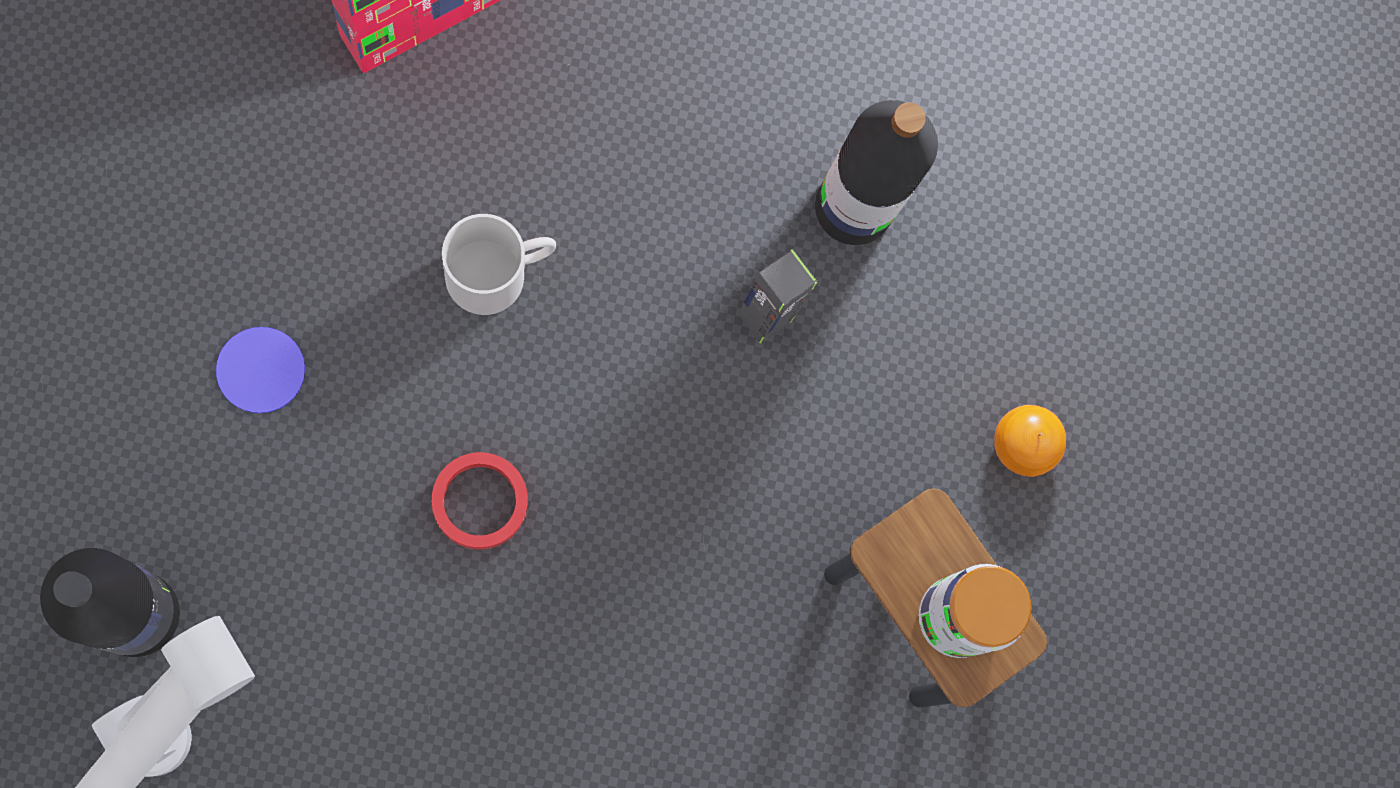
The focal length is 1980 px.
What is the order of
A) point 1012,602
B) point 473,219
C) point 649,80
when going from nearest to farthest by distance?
point 1012,602 → point 473,219 → point 649,80

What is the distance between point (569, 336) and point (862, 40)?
47.6 cm

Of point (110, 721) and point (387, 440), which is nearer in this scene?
point (110, 721)

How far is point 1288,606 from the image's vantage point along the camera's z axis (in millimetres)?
2153

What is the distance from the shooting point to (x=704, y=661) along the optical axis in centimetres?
208.2

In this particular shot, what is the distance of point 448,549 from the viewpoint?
207.8 cm

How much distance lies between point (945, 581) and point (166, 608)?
767mm

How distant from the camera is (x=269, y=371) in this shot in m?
2.09

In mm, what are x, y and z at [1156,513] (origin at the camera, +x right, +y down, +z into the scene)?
(498, 130, 2158)

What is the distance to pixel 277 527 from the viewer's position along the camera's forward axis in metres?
2.07

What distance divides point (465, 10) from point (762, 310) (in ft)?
1.56

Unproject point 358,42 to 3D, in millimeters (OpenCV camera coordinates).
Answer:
(-358, -368, 2072)

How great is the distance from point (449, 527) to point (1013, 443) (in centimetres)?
60.0

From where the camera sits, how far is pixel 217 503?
2.06 m

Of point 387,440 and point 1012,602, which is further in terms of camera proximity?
point 387,440

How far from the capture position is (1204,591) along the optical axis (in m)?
2.15

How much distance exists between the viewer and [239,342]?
2093 mm
